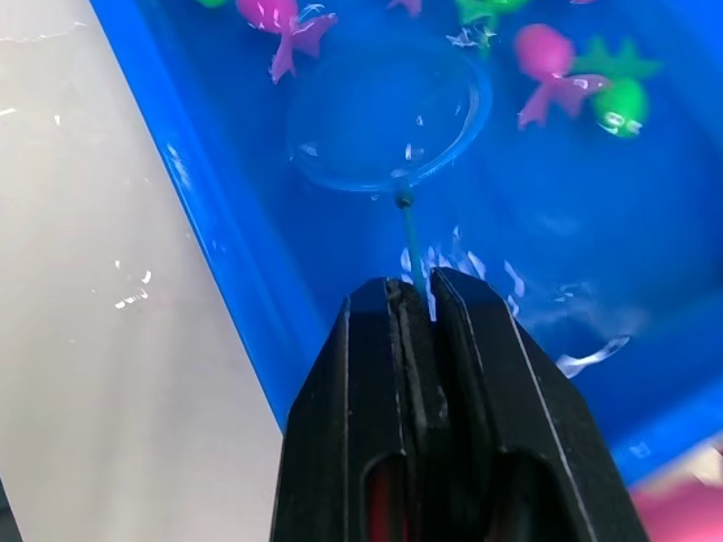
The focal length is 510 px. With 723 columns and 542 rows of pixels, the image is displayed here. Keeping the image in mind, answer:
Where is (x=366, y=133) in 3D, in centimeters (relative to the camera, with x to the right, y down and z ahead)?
(0.2, -4.6, 16.7)

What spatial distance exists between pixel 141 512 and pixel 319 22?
17.9 cm

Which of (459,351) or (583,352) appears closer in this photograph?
(459,351)

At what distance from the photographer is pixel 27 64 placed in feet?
0.701

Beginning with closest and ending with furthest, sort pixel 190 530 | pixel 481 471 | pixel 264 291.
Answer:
pixel 481 471
pixel 264 291
pixel 190 530

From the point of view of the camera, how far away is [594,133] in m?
0.171

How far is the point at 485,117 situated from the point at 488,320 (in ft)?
0.387

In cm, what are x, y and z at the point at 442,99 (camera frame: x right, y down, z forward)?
(2.8, -5.8, 16.9)

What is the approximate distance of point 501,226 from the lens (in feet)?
0.540

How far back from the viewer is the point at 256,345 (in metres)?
0.107

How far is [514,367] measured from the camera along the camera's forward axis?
0.064 m

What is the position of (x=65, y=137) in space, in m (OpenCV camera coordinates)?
(-0.120, -0.054, 0.207)

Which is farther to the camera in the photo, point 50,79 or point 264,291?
point 50,79

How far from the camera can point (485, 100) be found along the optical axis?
170mm

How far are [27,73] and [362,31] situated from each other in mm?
145

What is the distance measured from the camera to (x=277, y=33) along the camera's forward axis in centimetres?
17.1

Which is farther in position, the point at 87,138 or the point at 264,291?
the point at 87,138

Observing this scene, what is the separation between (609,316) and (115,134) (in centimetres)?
19.6

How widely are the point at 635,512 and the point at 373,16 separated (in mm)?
170

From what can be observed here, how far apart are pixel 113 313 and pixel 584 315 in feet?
0.543

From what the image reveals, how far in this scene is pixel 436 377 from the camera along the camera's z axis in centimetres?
6.6

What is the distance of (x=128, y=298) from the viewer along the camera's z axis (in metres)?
0.192

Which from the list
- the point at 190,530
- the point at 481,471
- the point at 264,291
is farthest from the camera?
the point at 190,530
